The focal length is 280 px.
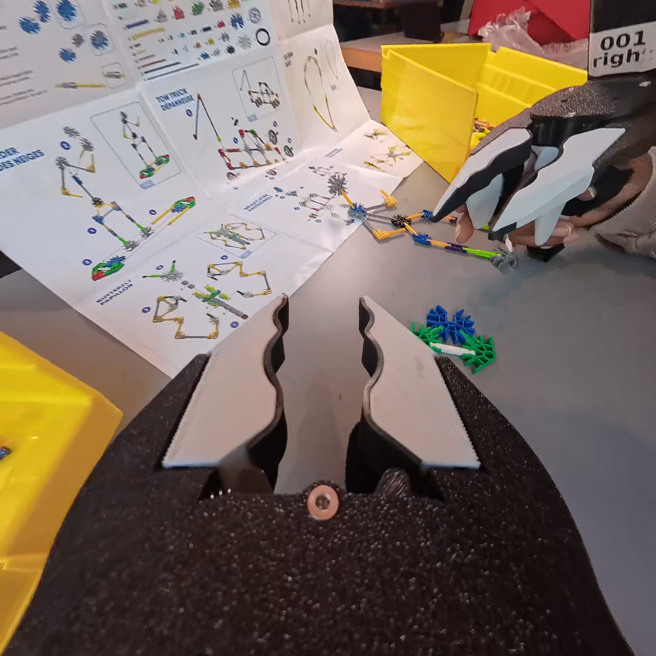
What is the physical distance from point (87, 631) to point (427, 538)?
0.051 meters

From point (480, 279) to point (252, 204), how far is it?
27.4 centimetres

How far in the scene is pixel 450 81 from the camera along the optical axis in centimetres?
32.9

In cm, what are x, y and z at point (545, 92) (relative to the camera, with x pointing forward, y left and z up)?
(41.5, -32.8, 35.6)

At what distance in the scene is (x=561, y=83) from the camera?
1.302 ft

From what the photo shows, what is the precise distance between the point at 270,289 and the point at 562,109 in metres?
0.261

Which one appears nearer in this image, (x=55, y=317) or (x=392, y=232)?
(x=55, y=317)

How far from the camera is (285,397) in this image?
0.191 m

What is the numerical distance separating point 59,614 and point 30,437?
0.181 m

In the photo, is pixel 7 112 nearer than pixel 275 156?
Yes

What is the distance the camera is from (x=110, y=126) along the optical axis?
26.7 centimetres

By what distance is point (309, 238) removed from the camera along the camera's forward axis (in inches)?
11.89

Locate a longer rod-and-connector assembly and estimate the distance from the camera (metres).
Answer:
(408, 221), 0.317 metres

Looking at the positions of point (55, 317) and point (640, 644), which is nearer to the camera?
point (640, 644)

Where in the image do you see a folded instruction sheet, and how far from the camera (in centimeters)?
[177, 160], 31.3 centimeters

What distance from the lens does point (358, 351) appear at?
215 millimetres

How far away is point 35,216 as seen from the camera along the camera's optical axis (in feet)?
0.788

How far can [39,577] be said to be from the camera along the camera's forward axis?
4.40 inches

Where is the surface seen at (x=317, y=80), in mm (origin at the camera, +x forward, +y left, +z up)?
(435, 16, 391)
